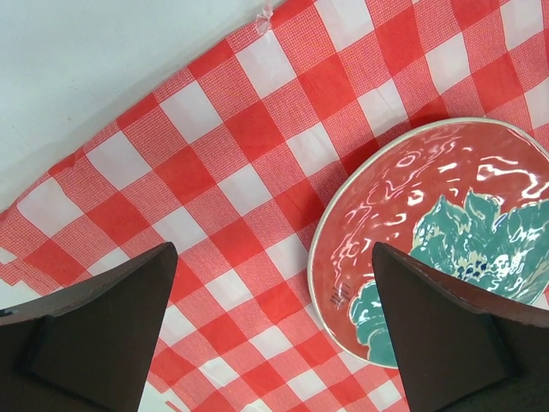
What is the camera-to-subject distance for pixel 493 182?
26.2 centimetres

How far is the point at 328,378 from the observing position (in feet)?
1.043

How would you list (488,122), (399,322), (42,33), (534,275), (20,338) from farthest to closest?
(534,275) → (488,122) → (42,33) → (399,322) → (20,338)

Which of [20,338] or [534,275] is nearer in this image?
[20,338]

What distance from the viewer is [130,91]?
0.218 m

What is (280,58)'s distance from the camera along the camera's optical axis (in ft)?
0.695

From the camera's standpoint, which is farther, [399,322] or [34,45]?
[34,45]

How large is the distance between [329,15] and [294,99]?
2.09 inches

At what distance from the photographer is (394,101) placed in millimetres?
232

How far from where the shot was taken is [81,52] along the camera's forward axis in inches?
8.10

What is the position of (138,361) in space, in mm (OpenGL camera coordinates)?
(-46, -50, -111)

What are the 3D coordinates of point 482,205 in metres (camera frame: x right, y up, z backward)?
(0.167, 0.005, -0.270)

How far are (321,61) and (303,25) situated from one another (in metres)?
0.024

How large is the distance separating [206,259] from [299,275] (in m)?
0.076

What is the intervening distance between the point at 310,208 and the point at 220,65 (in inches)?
4.61

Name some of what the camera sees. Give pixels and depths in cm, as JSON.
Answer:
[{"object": "teal flower", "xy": [446, 249], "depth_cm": 28.0}]

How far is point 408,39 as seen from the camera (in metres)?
0.219

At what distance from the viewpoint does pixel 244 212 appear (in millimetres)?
251
